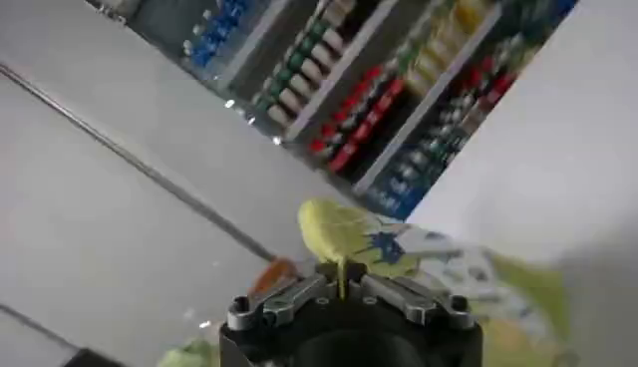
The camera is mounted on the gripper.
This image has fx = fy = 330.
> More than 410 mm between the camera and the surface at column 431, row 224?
Yes
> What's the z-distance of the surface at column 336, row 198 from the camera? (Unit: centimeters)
Roughly 191.1 cm
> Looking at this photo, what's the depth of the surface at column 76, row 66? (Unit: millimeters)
Roughly 1730 mm
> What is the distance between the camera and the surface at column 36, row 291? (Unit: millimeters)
Roughly 1943 mm
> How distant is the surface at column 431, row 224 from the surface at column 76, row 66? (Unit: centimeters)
Roughly 202.2 cm
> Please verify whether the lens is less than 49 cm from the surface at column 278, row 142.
No
